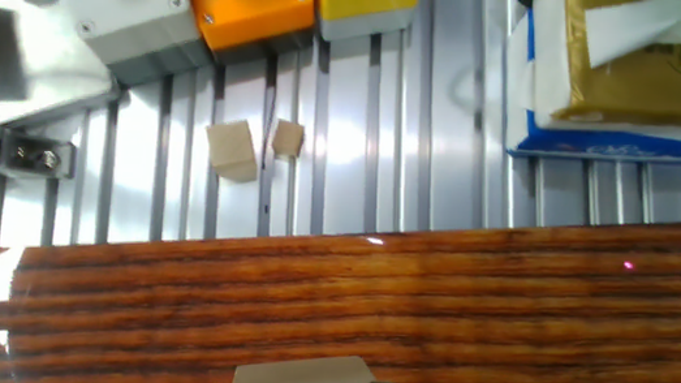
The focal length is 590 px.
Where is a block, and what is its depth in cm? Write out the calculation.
Location: (233, 162)
Endpoints: (226, 124), (237, 180)
Span in the image = √((237 − 226)² + (180 − 124)²) = 57 px
Physical span ≈ 4.2 cm
Depth = focal length × physical span ÷ span in the image = 590 × 4.2 ÷ 57 = 43.5 cm
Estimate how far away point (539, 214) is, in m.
0.44
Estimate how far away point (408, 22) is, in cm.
45.1
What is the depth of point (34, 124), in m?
0.44
